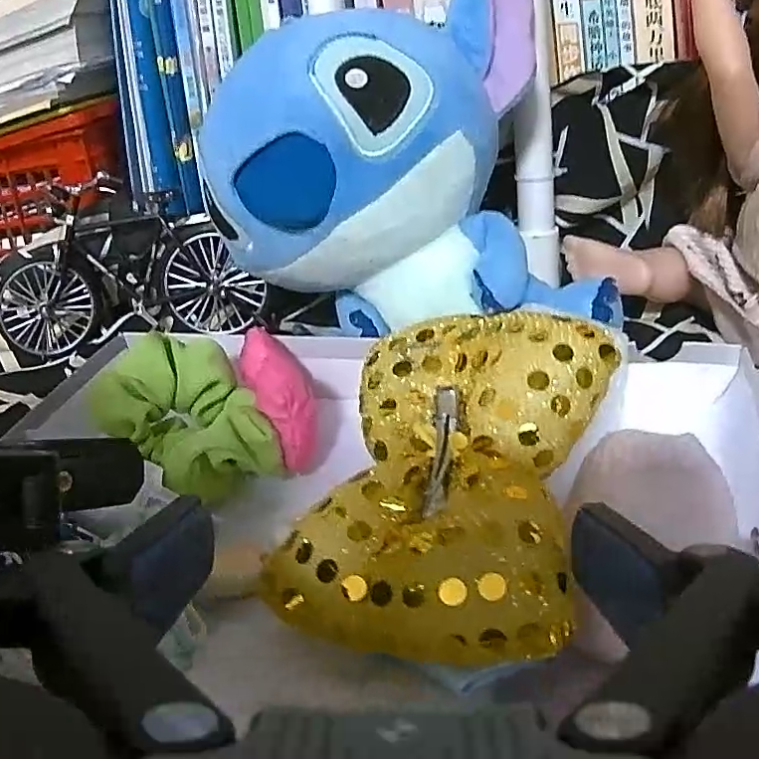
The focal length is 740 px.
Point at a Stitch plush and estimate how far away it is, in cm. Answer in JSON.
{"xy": [349, 138], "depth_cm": 28.5}
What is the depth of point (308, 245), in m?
0.31
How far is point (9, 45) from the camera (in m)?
0.38
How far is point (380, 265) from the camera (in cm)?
32.1
